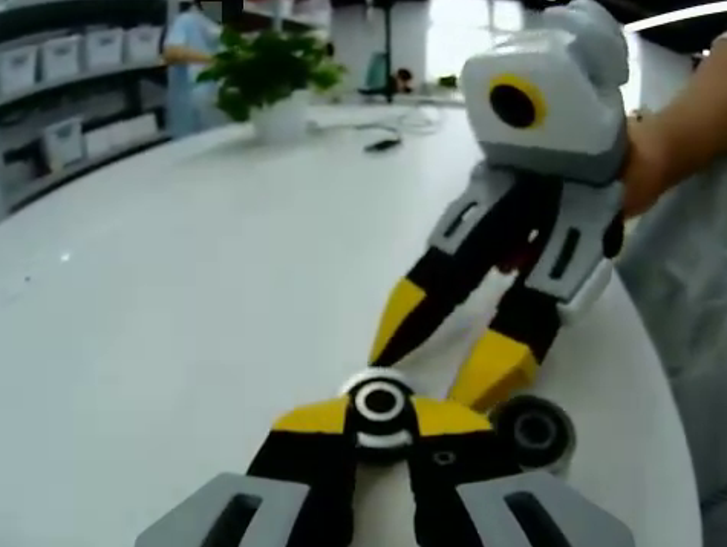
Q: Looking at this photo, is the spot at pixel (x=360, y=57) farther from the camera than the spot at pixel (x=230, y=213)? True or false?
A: True
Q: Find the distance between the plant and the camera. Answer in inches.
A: 22.7 inches
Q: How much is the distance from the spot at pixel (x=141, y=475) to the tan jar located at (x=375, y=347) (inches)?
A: I can't find the tan jar in this picture.
